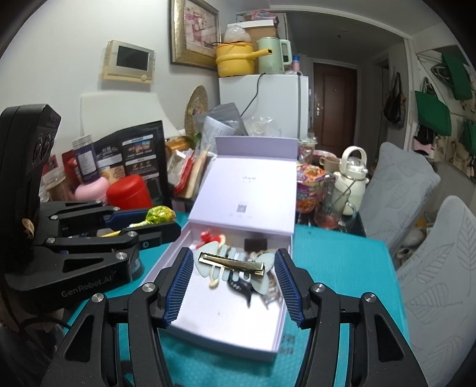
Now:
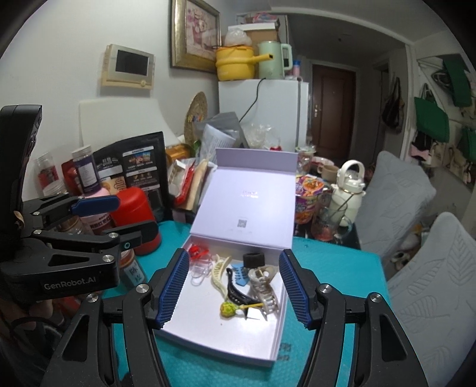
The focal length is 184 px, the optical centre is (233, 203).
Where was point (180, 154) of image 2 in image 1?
[180, 147]
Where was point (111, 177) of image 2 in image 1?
[110, 166]
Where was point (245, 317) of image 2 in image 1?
[248, 305]
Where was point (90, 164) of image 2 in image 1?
[89, 152]
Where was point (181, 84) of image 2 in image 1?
[182, 79]
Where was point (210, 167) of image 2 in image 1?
[210, 157]
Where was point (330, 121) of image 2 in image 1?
[333, 119]
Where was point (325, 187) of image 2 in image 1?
[327, 175]
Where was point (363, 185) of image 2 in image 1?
[366, 170]
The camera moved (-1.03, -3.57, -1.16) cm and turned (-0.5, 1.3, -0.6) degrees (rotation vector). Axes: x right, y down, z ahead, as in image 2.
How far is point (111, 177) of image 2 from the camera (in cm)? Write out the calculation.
In image 1: (110, 166)
Lens distortion: too large to triangulate
Depth by eye ~ 40.5 cm
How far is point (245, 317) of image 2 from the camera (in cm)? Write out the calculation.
In image 1: (248, 305)
Lens distortion: too large to triangulate
Depth by eye ~ 28.1 cm
